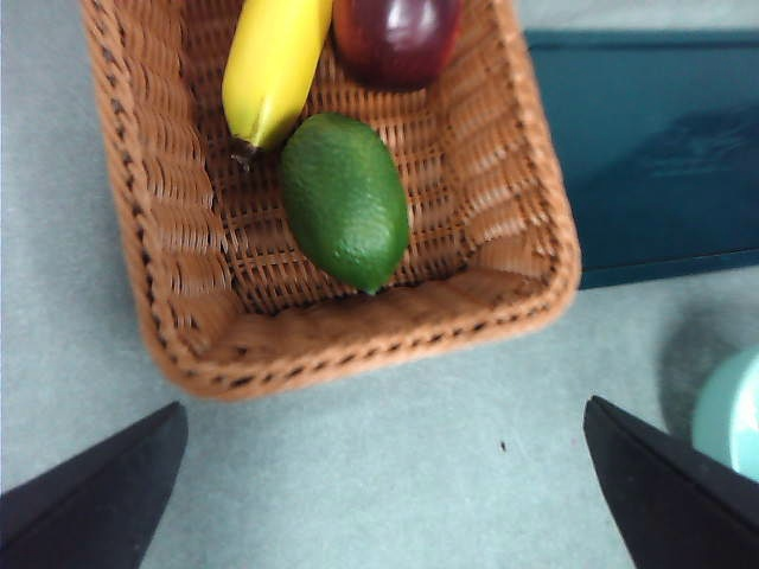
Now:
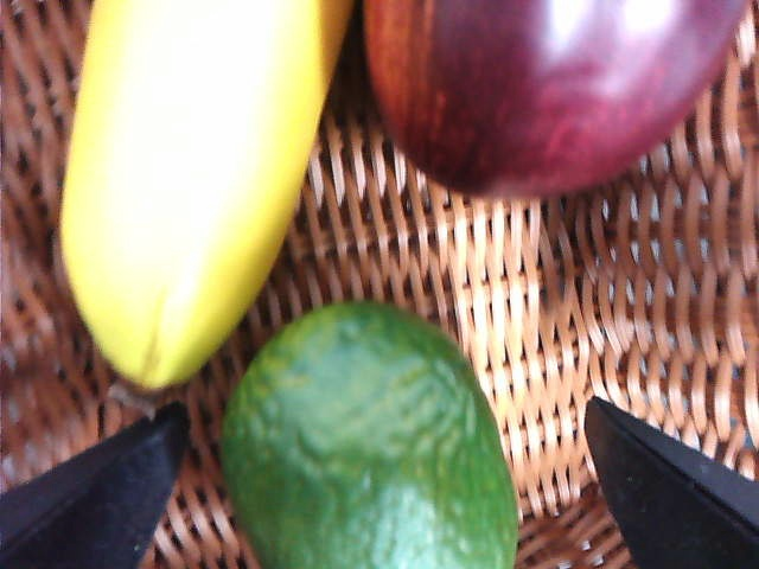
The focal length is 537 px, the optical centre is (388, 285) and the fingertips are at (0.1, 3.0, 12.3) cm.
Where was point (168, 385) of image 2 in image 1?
[260, 146]
